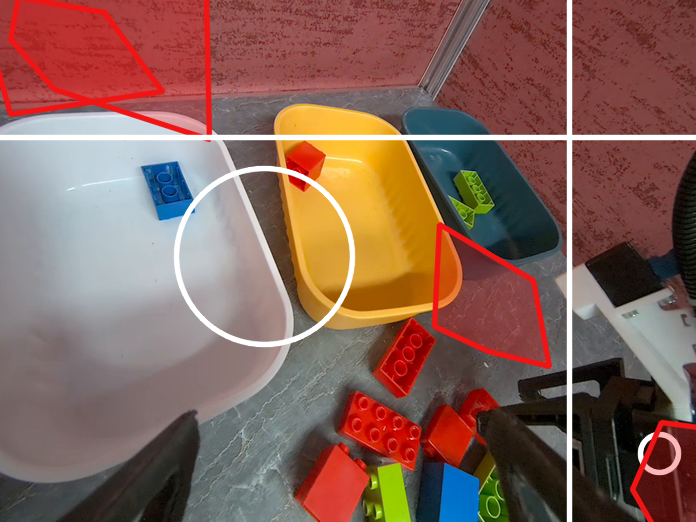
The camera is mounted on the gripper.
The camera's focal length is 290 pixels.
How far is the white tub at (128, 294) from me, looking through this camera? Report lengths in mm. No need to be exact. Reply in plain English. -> Looking through the camera, the white tub at (128, 294) is about 239 millimeters away.
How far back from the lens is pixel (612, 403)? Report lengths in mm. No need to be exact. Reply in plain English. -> In camera coordinates, pixel (612, 403) has a depth of 164 millimeters.
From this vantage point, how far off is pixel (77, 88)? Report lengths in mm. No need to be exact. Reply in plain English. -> From where the picture was taken, pixel (77, 88) is about 328 millimeters away.
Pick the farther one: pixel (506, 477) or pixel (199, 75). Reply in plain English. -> Comparing pixel (199, 75) and pixel (506, 477), the more distant object is pixel (199, 75).
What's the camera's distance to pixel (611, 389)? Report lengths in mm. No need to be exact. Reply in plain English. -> The range from the camera to pixel (611, 389) is 182 millimeters.
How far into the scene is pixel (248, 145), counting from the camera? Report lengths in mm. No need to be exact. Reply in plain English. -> The camera's distance to pixel (248, 145) comes out to 366 millimeters.
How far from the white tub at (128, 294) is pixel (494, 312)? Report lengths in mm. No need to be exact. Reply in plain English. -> Going straight from pixel (494, 312) to the white tub at (128, 294) covers 386 millimeters.
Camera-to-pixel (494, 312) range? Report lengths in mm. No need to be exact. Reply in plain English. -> Looking through the camera, pixel (494, 312) is about 369 millimeters away.
